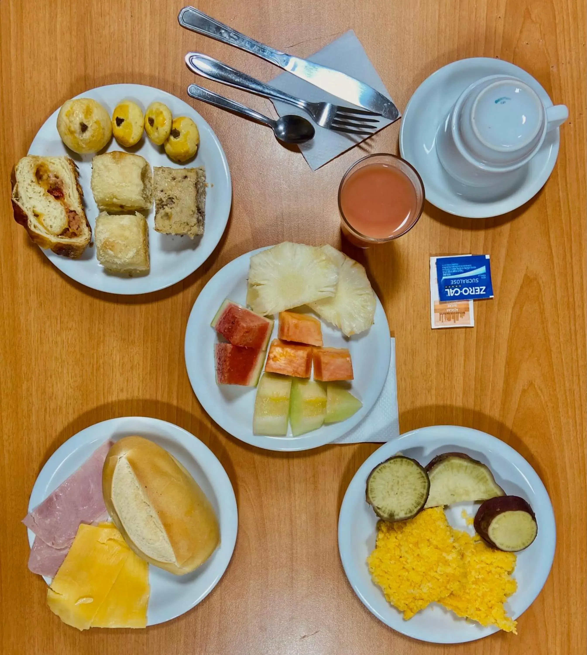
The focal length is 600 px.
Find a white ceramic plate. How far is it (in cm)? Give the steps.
Pixel: (503, 474)
Opposite edges: (356, 592), (532, 470)
Span in the image = sqrt((532 - 356)^2 + (592 - 470)^2) = 214 px
Actual span: about 18.6 cm
Depth = focal length * actual span / span in the image = 600 * 18.6 / 214 = 52.1 cm
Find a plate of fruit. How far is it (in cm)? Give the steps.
Pixel: (287, 346)
Opposite edges: (236, 436), (342, 253)
Span in the image = sqrt((342 - 236)^2 + (436 - 253)^2) = 211 px
Actual span: about 18.3 cm
Depth = focal length * actual span / span in the image = 600 * 18.3 / 211 = 52.0 cm
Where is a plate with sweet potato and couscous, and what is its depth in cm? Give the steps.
Pixel: (446, 534)
Opposite edges: (371, 455), (523, 628)
Span in the image = sqrt((523 - 371)^2 + (628 - 455)^2) = 230 px
Actual span: about 19.6 cm
Depth = focal length * actual span / span in the image = 600 * 19.6 / 230 = 51.1 cm
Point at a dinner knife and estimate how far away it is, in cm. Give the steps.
Pixel: (293, 63)
Opposite edges: (179, 12), (397, 112)
Span in the image = sqrt((397 - 179)^2 + (112 - 12)^2) = 240 px
Actual span: about 21.6 cm
Depth = focal length * actual span / span in the image = 600 * 21.6 / 240 = 54.0 cm
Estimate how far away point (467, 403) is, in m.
0.55
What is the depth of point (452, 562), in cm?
49.3
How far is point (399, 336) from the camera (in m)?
0.55
